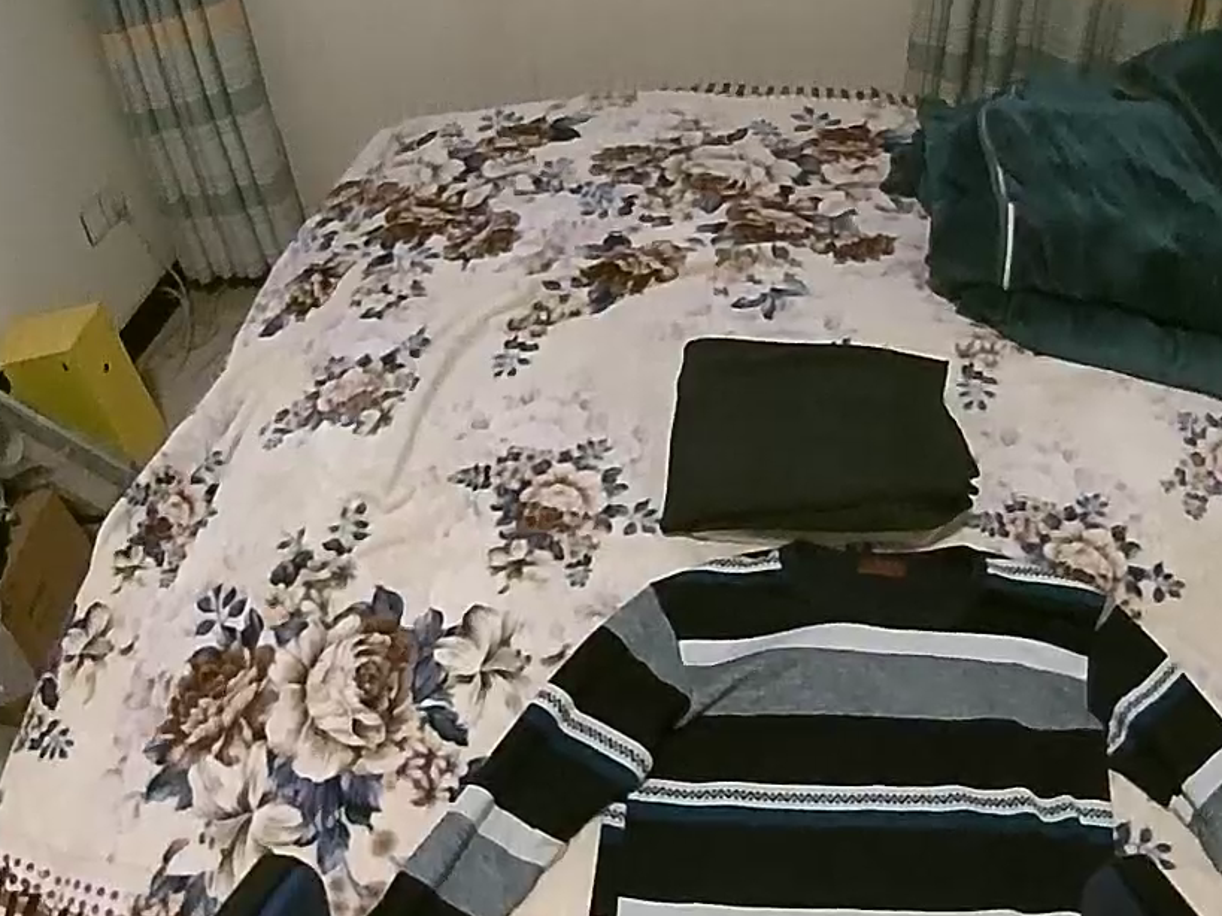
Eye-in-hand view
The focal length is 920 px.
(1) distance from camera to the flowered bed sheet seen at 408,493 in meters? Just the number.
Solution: 0.96
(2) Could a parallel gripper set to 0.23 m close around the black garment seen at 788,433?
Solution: No
